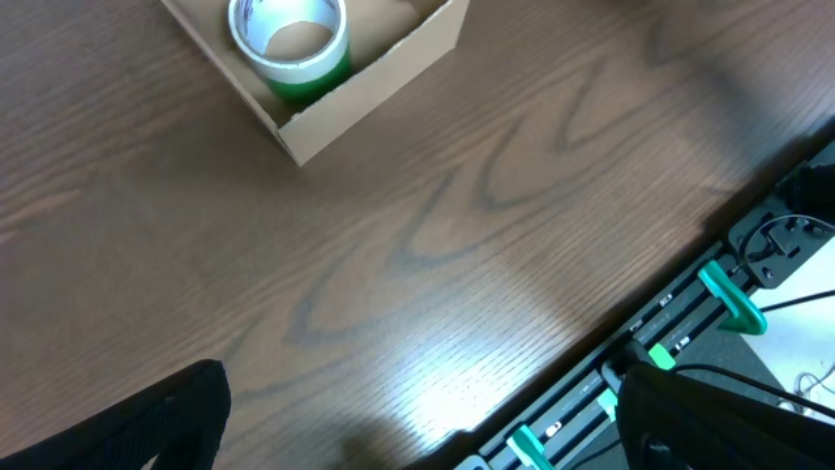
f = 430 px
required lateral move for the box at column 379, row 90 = left
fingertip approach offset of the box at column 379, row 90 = 31.3 centimeters
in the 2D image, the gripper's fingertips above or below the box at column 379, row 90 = below
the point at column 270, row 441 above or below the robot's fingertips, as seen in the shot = below
